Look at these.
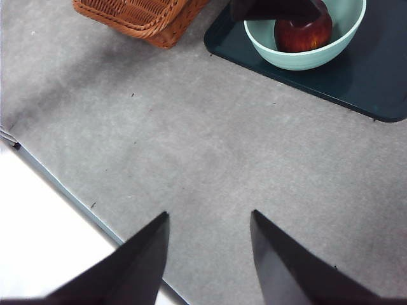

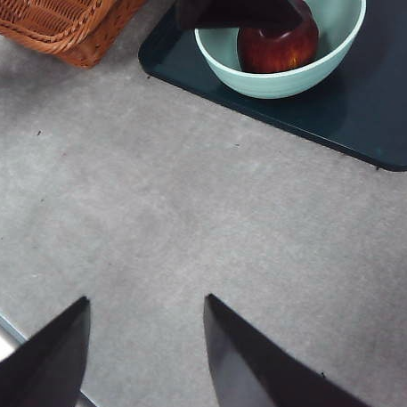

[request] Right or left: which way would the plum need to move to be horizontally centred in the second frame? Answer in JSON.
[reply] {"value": "left"}
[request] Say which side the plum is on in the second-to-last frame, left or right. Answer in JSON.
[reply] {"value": "right"}
